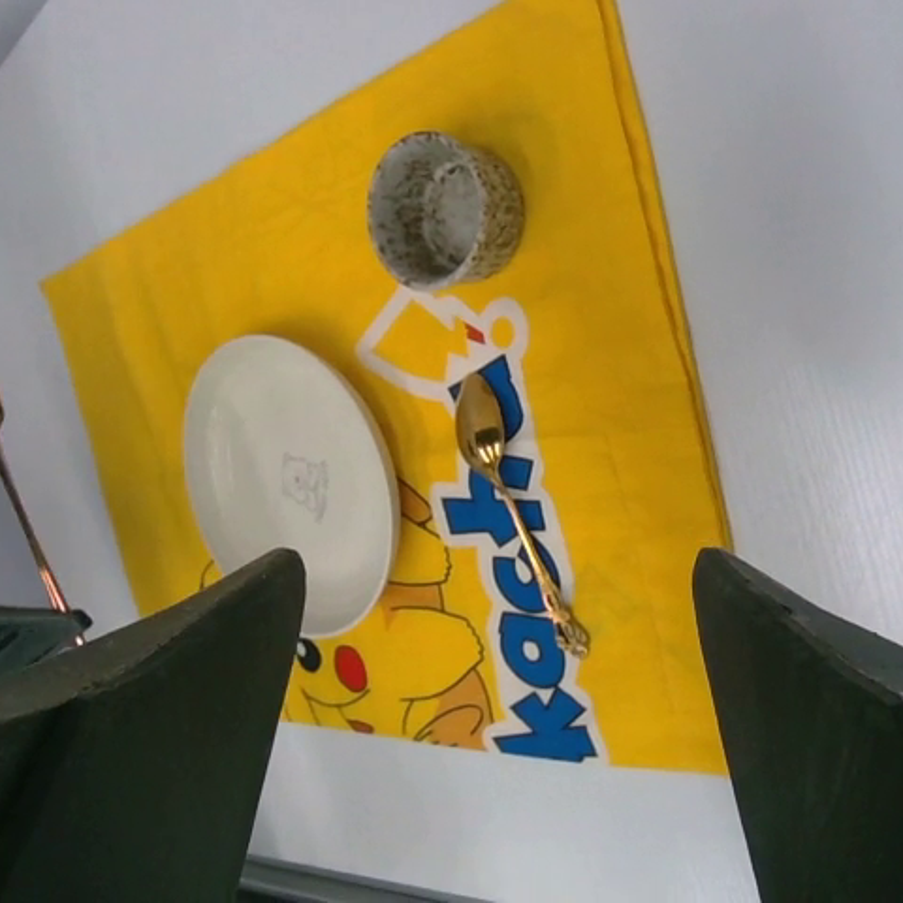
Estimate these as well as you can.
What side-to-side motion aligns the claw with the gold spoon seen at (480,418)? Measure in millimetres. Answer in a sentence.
The arm's lateral step to align the jaws with the gold spoon seen at (480,418) is 14 mm left.

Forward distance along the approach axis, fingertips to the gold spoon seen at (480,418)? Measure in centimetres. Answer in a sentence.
The remaining forward travel before the fingers are even with the gold spoon seen at (480,418) is 18.9 cm.

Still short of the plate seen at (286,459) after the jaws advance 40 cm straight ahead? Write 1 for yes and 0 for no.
0

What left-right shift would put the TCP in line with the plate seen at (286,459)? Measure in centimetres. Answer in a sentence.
Compared with the fingertips, the plate seen at (286,459) sits off to the side by 14.8 cm left.

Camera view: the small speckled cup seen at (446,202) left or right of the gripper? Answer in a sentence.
To reach the small speckled cup seen at (446,202), the hand has to go left.

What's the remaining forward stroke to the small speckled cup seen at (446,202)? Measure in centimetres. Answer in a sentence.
Depth-wise, along the approach, the small speckled cup seen at (446,202) lies in front of the fingers by 26.1 cm.

